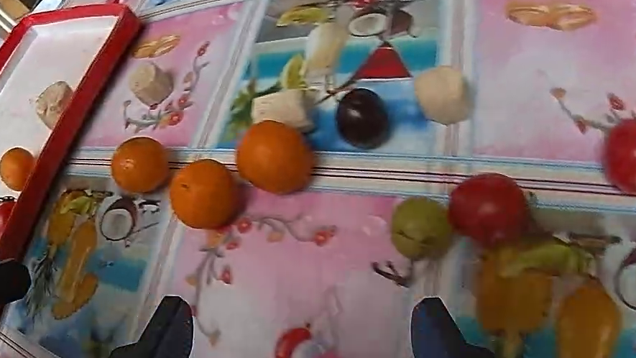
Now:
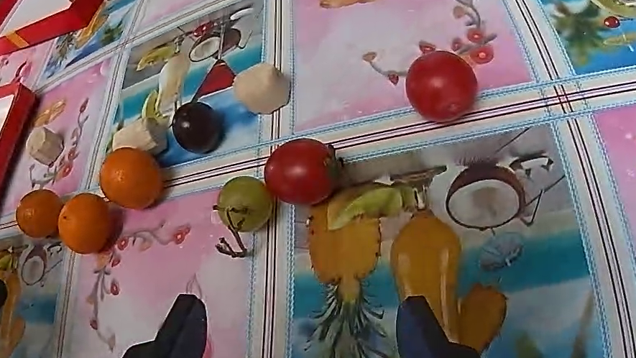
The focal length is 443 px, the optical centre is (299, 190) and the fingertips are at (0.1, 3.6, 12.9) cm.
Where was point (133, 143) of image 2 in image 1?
[280, 116]
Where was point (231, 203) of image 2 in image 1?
[415, 229]
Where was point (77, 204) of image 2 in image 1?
[200, 172]
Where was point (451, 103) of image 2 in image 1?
out of view
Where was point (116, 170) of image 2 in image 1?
[259, 145]
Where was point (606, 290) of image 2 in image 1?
out of view
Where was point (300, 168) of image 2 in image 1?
[492, 206]
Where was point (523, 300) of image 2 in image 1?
out of view
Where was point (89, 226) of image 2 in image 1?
[211, 200]
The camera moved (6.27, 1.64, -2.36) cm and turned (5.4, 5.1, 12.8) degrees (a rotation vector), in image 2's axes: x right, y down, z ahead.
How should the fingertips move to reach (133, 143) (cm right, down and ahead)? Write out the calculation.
Same point in image 1: (280, 116)
Lens distortion: too large to triangulate
Depth ~ 24.6 cm
Right of the camera ~ -9.7 cm
Down from the camera ~ -2.8 cm
From the fingertips = (right, down, depth) - fingertips = (-9.7, -2.8, 24.6) - (0.1, 3.6, 12.9) = (-9.8, -6.4, 11.7) cm
Would the fingertips close on that exact spot? no
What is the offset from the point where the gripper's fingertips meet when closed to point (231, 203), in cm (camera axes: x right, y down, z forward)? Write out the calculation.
Same point in image 1: (415, 229)
Lens distortion: small
Corrected for the turn = (415, 229) rotated by (-5.4, -5.1, -12.8) degrees = (385, 248)
Shift in x = 385 - 231 = 154 px
Pixels from centre = 385 - 299 = 86 px
Depth = (focal length * move right - pixels from centre * move ahead) / shift = (443 * 6.27 - 86 * (-2.36)) / 154 = (2777.61 - (-202.96)) / 154 = 2980.57 / 154 = 19.4 cm
Right of the camera = (x - centre x) * depth / focal length = (231 - 299) * 19.4 / 443 = -3.0 cm
Down from the camera = (y - centre y) * depth / focal length = (203 - 190) * 19.4 / 443 = 0.6 cm
From the fingertips = (right, down, depth) - fingertips = (-3.0, 0.6, 19.4) - (0.1, 3.6, 12.9) = (-3.1, -3.0, 6.5) cm
Would the fingertips close on that exact spot? no
